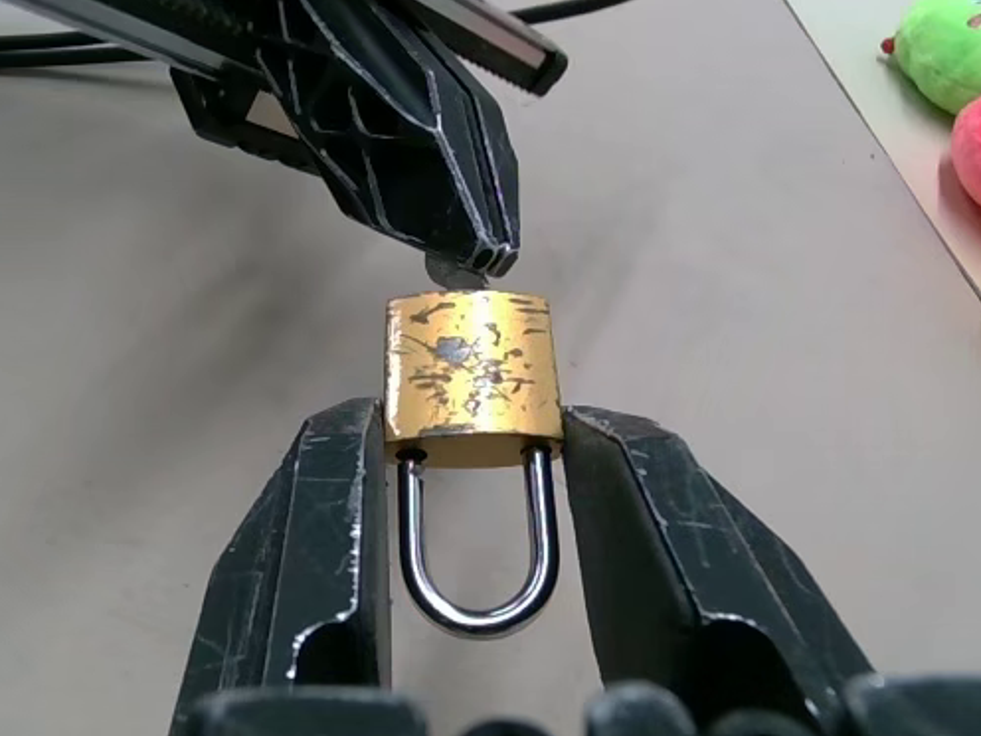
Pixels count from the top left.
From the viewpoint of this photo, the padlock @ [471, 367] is 0.10 metres away.
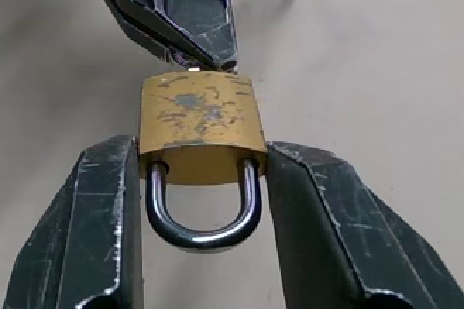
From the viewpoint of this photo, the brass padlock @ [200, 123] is 0.10 metres away.
